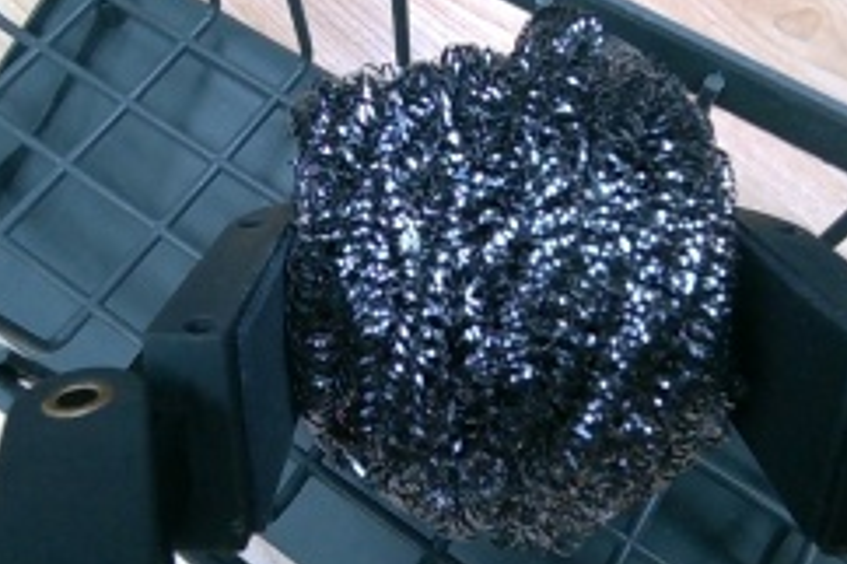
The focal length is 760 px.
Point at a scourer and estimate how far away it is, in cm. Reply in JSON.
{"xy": [512, 260], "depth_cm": 8.0}
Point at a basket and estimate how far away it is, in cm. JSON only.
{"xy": [43, 204], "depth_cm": 18.8}
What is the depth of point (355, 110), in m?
0.092
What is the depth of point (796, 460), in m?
0.079
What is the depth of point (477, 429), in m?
0.081
